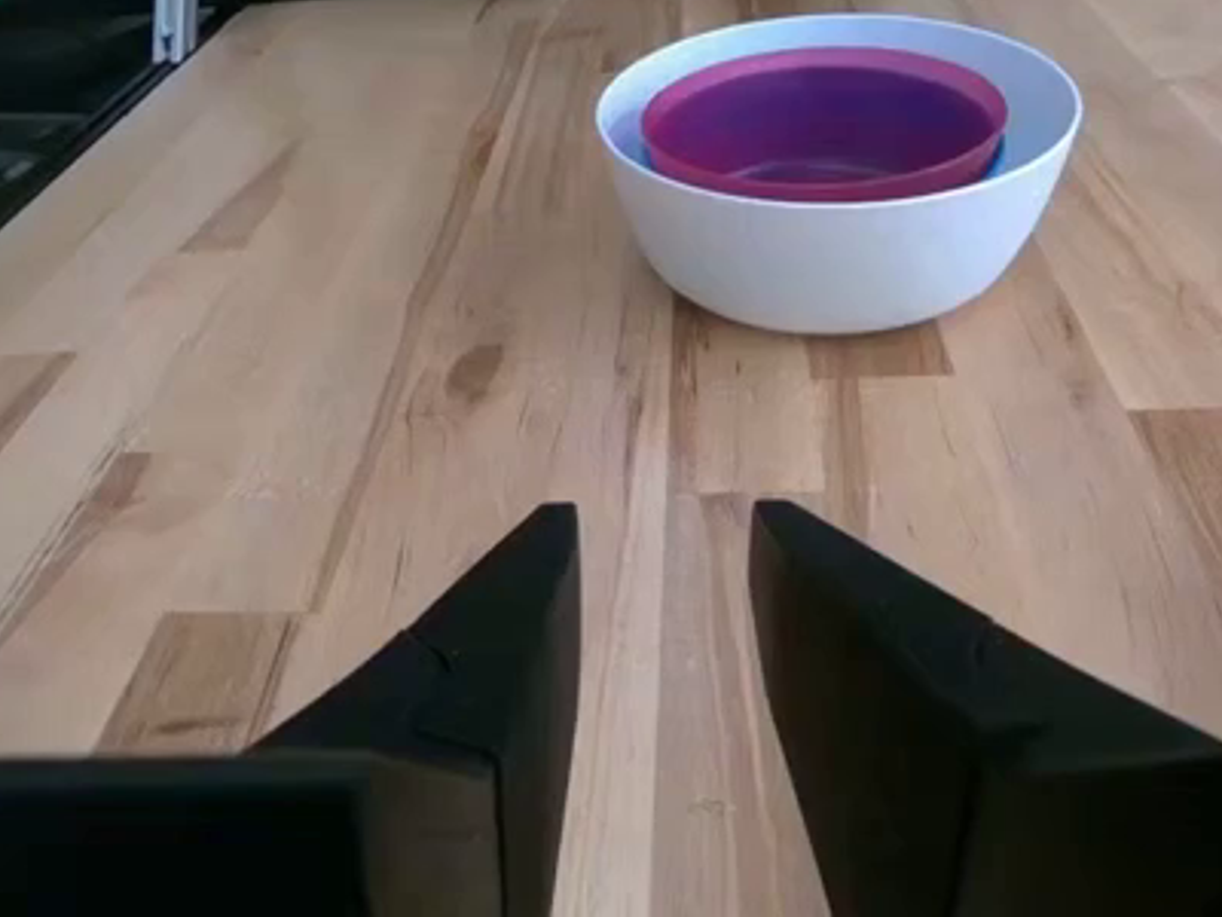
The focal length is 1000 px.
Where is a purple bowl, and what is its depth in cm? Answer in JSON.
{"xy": [820, 123], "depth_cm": 38.4}
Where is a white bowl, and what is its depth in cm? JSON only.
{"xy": [792, 264], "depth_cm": 29.8}
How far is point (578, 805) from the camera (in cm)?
21.0
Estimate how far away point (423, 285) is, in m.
0.385
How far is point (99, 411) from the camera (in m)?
0.341
